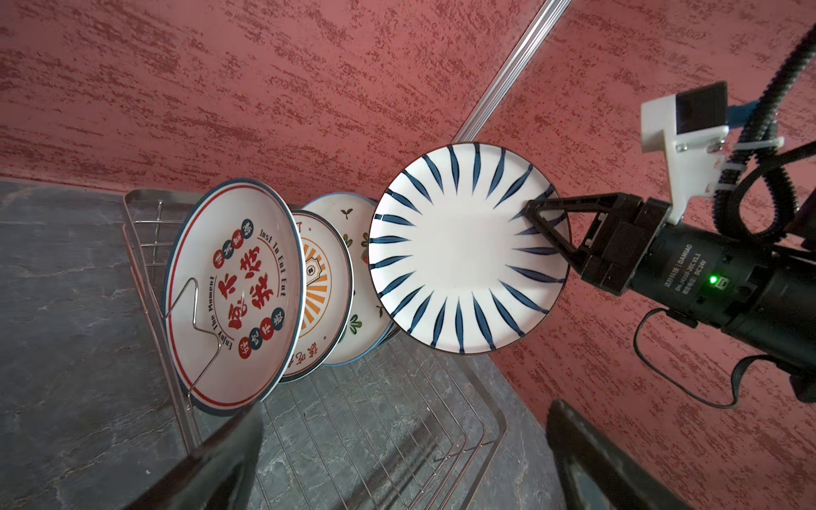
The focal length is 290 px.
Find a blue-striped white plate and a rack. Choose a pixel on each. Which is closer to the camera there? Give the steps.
Blue-striped white plate: at (468, 275), depth ≈ 29.9 cm
Rack: at (381, 436), depth ≈ 38.2 cm
Depths: 29.9 < 38.2
Closer to the camera: blue-striped white plate
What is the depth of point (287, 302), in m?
0.250
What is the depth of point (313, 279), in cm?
32.6
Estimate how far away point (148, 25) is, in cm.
32.7
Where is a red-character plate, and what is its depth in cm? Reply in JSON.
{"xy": [236, 248], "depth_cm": 29.0}
